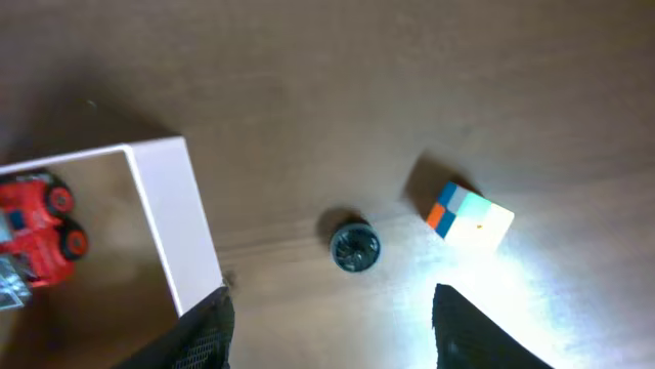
Distance, please: fingertips to the red toy vehicle seen at <42, 236>. A rough figure will do. Don't use digits.
Three hundred six millimetres

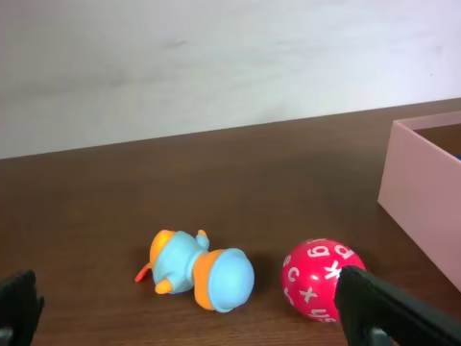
Distance, please: fingertips to the red ball seen at <315, 262>. A rough figure will do. Don't use digits.
One hundred sixty-nine millimetres

